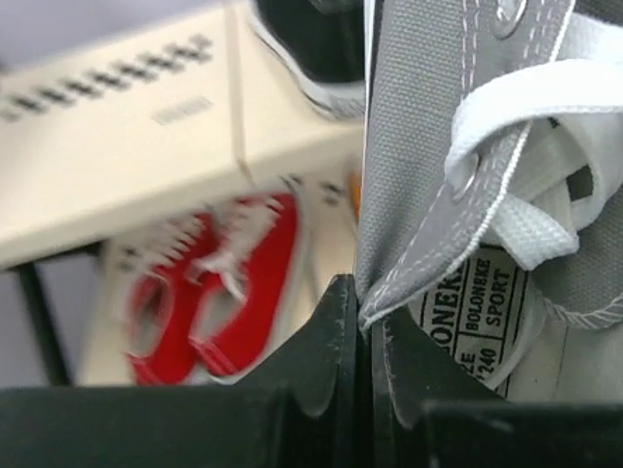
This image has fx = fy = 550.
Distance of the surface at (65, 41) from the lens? 0.663 m.
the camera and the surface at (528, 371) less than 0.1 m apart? No.
